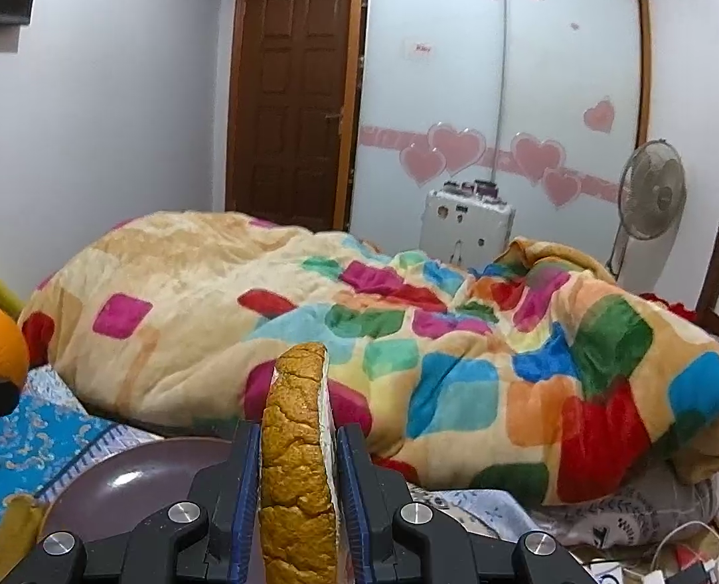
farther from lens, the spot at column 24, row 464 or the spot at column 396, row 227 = the spot at column 396, row 227
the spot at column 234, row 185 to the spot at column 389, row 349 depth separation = 2.138 m
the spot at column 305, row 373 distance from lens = 0.120 m
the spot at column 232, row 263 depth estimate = 0.811 m
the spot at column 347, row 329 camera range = 0.641 m
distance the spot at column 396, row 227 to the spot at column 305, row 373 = 1.973 m
